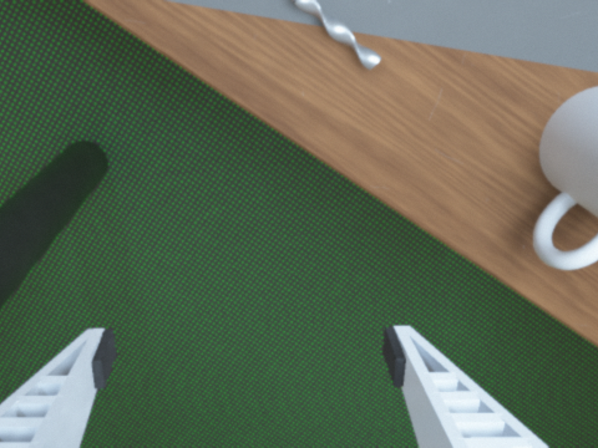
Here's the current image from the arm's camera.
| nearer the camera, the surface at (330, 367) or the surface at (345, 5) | The surface at (345, 5) |
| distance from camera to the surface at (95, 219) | 1.27 meters |
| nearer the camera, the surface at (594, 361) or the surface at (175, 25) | The surface at (175, 25) |
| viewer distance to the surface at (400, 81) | 0.37 meters |
